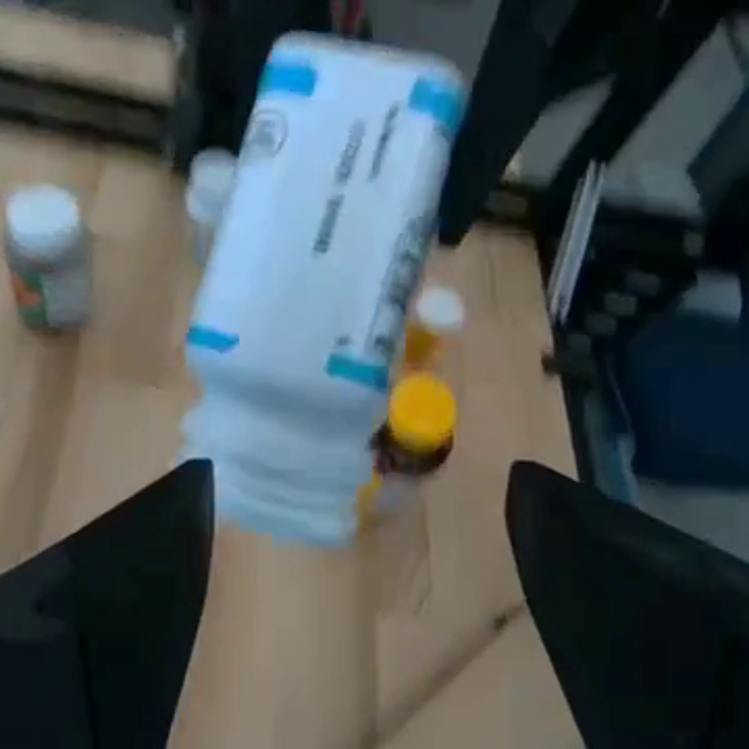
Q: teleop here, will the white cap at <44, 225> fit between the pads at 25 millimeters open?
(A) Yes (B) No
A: B
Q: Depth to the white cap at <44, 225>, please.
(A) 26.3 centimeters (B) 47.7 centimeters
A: B
